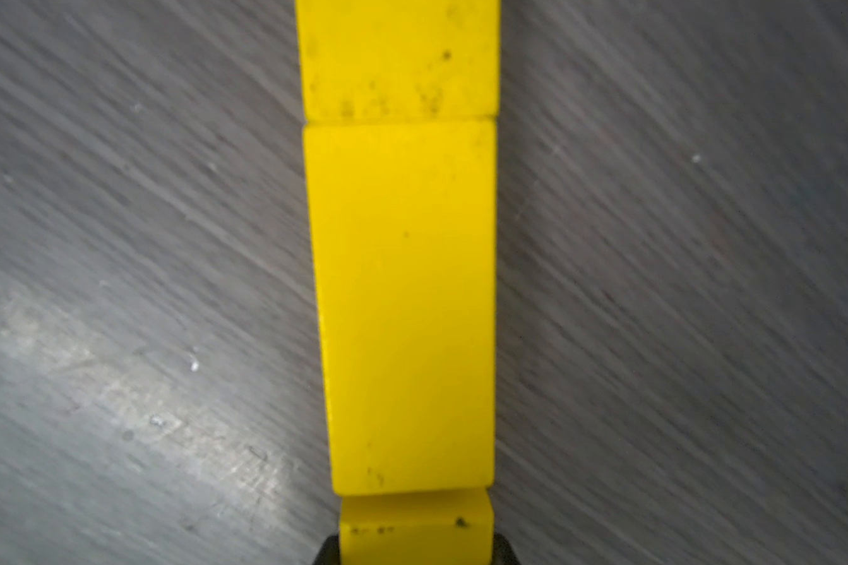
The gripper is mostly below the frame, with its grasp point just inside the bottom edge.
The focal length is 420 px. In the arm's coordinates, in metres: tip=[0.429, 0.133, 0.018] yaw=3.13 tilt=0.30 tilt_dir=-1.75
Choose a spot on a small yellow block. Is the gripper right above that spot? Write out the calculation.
Small yellow block: at (412, 561)
Going straight down, the gripper lands at: (426, 554)
Offset right in the image ≈ -0.003 m
Offset up in the image ≈ 0.009 m
Image right, in the arm's axes = (cos(yaw), sin(yaw)) = (cos(3.13), sin(3.13)) = (-1.000, 0.012)
Image up, in the arm's axes = (-sin(yaw), cos(yaw)) = (-0.012, -1.000)
Move = offset right × image right + offset up × image up = -0.003 × (-1.000, 0.012) + 0.009 × (-0.012, -1.000) = (0.003, -0.009) m
Target = tip + move = (0.429, 0.133) + (0.003, -0.009) = (0.432, 0.124) m
Length of the move = √(0.003² + (-0.009)²) = 0.009 m
Lined up (within 0.02 m)? 0.009 < 0.02, so yes
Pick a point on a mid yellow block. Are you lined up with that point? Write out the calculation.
Mid yellow block: at (407, 304)
Going straight down, the gripper lands at: (426, 554)
Offset right in the image ≈ -0.004 m
Offset up in the image ≈ 0.055 m
Image right, in the arm's axes = (cos(yaw), sin(yaw)) = (cos(3.13), sin(3.13)) = (-1.000, 0.012)
Image up, in the arm's axes = (-sin(yaw), cos(yaw)) = (-0.012, -1.000)
Move = offset right × image right + offset up × image up = -0.004 × (-1.000, 0.012) + 0.055 × (-0.012, -1.000) = (0.003, -0.055) m
Target = tip + move = (0.429, 0.133) + (0.003, -0.055) = (0.432, 0.078) m
Length of the move = √(0.003² + (-0.055)²) = 0.055 m
Lined up (within 0.02 m)? 0.055 ≥ 0.02, so no
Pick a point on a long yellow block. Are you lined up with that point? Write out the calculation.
Long yellow block: at (399, 22)
Going straight down, the gripper lands at: (426, 554)
Offset right in the image ≈ -0.005 m
Offset up in the image ≈ 0.094 m
Image right, in the arm's axes = (cos(yaw), sin(yaw)) = (cos(3.13), sin(3.13)) = (-1.000, 0.012)
Image up, in the arm's axes = (-sin(yaw), cos(yaw)) = (-0.012, -1.000)
Move = offset right × image right + offset up × image up = -0.005 × (-1.000, 0.012) + 0.094 × (-0.012, -1.000) = (0.004, -0.094) m
Target = tip + move = (0.429, 0.133) + (0.004, -0.094) = (0.433, 0.039) m
Length of the move = √(0.004² + (-0.094)²) = 0.094 m
Lined up (within 0.02 m)? 0.094 ≥ 0.02, so no
